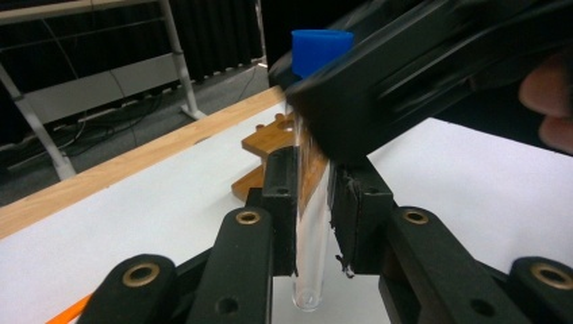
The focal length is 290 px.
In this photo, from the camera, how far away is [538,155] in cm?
35.7

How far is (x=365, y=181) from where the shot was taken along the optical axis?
0.079 meters

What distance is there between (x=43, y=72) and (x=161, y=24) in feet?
2.426

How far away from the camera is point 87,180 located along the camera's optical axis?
406 mm

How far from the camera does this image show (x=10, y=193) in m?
1.357

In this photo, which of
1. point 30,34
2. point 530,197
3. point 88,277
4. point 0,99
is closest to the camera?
point 88,277

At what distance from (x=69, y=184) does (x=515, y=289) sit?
0.486 metres

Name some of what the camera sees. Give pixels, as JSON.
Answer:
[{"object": "blue screw cap", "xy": [320, 51]}]

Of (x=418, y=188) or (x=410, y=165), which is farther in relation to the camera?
(x=410, y=165)

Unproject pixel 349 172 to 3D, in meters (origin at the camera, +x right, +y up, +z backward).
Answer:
(0.017, -0.003, -0.082)

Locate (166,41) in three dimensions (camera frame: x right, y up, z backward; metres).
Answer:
(-0.811, 0.824, -1.976)

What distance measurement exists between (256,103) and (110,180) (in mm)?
285

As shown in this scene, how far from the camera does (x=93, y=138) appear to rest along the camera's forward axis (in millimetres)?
1695

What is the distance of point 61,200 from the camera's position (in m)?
0.375

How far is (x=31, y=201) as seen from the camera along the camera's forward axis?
14.83 inches

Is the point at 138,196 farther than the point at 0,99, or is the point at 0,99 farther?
the point at 0,99

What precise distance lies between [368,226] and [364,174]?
0.015 metres

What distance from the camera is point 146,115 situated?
1909mm
